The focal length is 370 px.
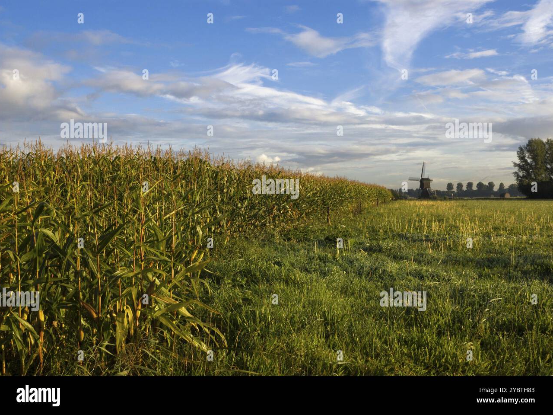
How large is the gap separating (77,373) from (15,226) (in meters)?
1.45

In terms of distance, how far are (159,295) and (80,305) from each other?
26.7 inches

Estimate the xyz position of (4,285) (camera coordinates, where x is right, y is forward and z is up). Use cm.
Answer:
(-247, 332, -71)

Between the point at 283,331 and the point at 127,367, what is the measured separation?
173cm

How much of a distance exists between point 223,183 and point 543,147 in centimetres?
8826

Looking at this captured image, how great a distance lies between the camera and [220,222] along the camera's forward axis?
32.6ft

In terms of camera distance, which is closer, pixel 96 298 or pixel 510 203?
pixel 96 298

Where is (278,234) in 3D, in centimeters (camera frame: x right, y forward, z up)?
(8, 1235, -89)

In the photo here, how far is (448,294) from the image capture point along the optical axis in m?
5.64

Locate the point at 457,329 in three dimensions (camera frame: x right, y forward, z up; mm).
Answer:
(2329, 4724, -1563)

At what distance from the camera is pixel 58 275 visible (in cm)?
338

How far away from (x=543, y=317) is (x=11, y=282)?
247 inches

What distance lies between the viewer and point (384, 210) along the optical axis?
27.4 m

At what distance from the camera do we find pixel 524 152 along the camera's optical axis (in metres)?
78.3

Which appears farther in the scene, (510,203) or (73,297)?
(510,203)

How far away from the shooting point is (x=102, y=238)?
325 centimetres

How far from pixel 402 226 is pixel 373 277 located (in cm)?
1017

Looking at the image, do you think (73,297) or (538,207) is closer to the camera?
(73,297)

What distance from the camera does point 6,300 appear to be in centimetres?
324

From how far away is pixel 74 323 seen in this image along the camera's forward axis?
3.46m

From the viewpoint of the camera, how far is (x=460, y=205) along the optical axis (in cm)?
3504

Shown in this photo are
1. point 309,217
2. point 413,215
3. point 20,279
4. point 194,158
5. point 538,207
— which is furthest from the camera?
point 538,207

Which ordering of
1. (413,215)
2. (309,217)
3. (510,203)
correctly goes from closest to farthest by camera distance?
(309,217) < (413,215) < (510,203)
